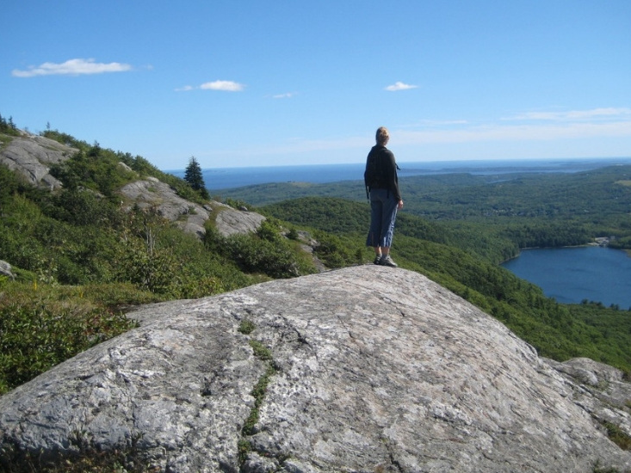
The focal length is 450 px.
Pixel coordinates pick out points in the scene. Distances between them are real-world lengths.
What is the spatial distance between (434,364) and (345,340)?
1159 millimetres

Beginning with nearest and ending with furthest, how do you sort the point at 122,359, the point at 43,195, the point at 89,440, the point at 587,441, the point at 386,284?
the point at 89,440 → the point at 122,359 → the point at 587,441 → the point at 386,284 → the point at 43,195

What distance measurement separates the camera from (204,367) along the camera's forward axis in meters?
4.83

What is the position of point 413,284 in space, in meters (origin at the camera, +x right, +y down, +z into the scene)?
(1.94, 0.94, 8.86)

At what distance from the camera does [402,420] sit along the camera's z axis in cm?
464

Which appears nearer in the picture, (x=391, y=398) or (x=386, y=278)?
(x=391, y=398)

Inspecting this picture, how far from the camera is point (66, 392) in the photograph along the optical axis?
169 inches

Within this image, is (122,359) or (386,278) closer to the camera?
(122,359)

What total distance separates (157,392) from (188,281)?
827cm

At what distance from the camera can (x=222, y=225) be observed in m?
35.6

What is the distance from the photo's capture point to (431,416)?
4.79 metres

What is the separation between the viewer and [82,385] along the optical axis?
4362 mm

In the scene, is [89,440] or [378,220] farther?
[378,220]

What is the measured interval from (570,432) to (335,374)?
3.19 m

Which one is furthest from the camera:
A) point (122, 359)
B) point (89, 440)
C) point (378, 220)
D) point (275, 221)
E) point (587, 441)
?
point (275, 221)

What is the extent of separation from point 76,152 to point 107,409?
36135mm

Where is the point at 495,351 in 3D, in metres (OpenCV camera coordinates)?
(2.73, 1.75, 6.81)

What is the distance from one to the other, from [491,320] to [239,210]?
35.9m

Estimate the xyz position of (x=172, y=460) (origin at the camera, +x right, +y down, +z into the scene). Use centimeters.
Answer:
(-125, 196, 393)

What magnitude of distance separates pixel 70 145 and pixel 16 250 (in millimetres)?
27200

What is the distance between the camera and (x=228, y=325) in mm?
5673

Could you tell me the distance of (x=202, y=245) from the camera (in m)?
30.3

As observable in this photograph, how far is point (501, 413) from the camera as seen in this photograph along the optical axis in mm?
5298
